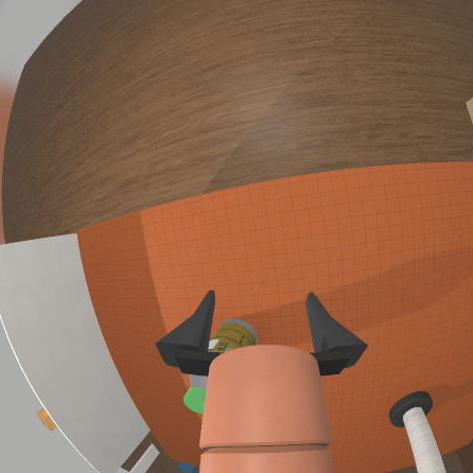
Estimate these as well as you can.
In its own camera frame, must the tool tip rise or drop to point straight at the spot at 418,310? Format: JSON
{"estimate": "down"}

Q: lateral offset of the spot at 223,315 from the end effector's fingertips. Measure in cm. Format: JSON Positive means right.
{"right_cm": -5.1}

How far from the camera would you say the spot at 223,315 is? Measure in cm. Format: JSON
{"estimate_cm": 32.9}

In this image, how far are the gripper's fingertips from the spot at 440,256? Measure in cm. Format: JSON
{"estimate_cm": 27.5}

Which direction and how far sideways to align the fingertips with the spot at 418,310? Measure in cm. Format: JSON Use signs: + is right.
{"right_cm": 23.9}

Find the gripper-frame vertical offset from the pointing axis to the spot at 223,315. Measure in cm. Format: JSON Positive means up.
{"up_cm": -14.5}

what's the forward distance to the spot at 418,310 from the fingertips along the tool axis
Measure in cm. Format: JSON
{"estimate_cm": 5.4}

